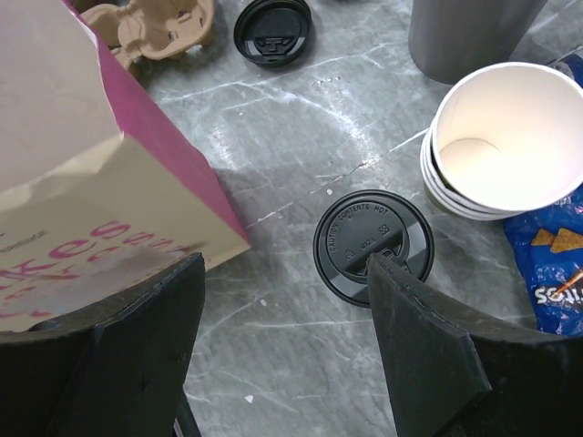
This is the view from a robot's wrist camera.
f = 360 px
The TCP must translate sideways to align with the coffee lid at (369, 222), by 0.057 m right.
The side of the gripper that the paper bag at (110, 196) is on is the left.
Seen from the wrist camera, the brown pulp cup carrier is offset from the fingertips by 0.174 m left.
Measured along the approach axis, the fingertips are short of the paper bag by 0.042 m.
